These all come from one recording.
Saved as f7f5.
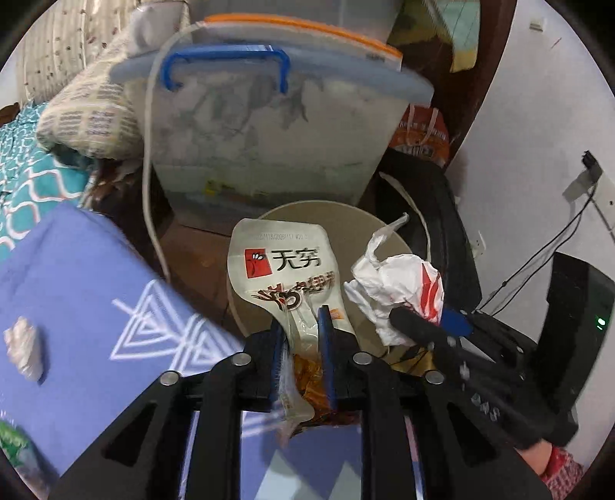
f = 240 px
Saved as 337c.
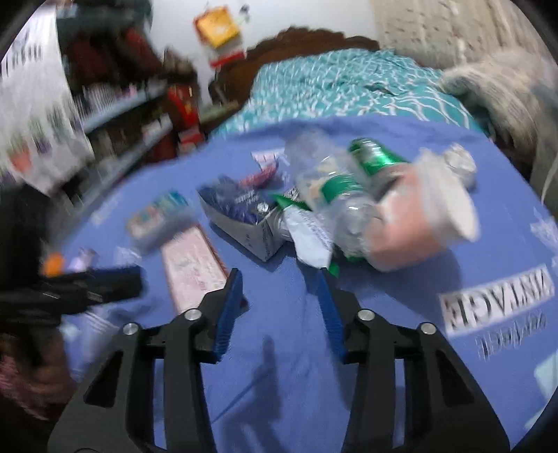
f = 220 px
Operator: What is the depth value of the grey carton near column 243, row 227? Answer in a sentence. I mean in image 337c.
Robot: By my estimate, the grey carton near column 243, row 227 is 188mm from the camera.
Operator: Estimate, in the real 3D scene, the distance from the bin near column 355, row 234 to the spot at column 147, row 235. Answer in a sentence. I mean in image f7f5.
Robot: Going straight from the bin near column 355, row 234 to the spot at column 147, row 235 covers 434mm.
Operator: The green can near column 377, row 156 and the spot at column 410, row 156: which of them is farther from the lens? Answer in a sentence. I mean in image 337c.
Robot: Out of the green can near column 377, row 156 and the spot at column 410, row 156, the one further from the camera is the spot at column 410, row 156.
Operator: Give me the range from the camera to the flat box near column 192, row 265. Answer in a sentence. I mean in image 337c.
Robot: The flat box near column 192, row 265 lies at roughly 193mm from the camera.
